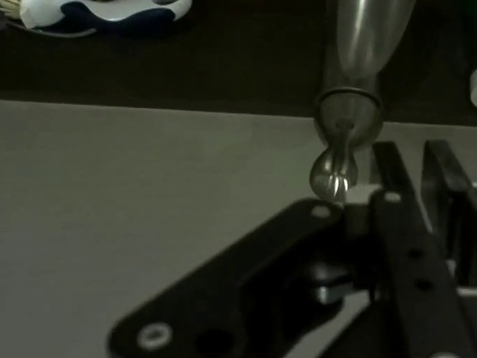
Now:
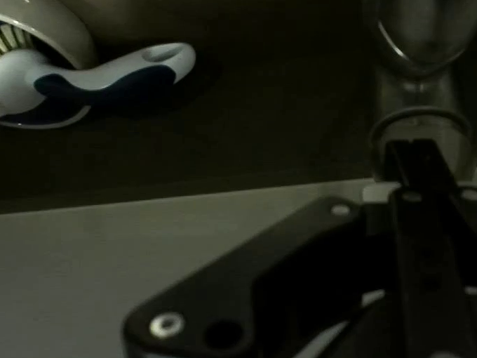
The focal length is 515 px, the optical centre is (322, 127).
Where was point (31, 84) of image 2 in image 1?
[58, 6]
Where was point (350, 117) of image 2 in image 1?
[306, 69]
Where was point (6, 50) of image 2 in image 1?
out of view
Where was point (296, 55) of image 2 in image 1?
[271, 10]
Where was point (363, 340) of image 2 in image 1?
on the gripper
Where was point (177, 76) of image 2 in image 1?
[176, 16]
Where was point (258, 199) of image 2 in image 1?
[228, 120]
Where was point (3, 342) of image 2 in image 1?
[23, 200]
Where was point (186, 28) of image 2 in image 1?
out of view
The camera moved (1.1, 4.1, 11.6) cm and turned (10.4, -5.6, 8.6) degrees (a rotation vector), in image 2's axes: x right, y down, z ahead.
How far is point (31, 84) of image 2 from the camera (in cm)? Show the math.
Match in image 1: (58, 6)
Lens distortion: small
Without the rotation = (58, 6) rotated by (-10.4, 5.6, -8.6) degrees = (116, 139)
Shift in x = 116 − 31 = 85 px
Pixels from centre = 116 − 322 = -206 px
Depth = (focal length × move right − pixels from centre × move ahead) ÷ shift = (515 × 1.1 − (-206) × 11.6) ÷ 85 = (566.5 − (-2389.6)) ÷ 85 = 2956.1 ÷ 85 = 34.8 cm
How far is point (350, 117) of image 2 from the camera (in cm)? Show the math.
Match in image 1: (306, 69)
Lens distortion: small
Without the rotation = (306, 69) rotated by (-10.4, 5.6, -8.6) degrees = (355, 162)
Shift in y = 162 − 117 = 45 px
Pixels from centre = 162 − 127 = 35 px
Depth = (focal length × move down − pixels from centre × move ahead) ÷ shift = (515 × 4.1 − 35 × 11.6) ÷ 45 = (2111.5 − 406) ÷ 45 = 1705.5 ÷ 45 = 37.9 cm
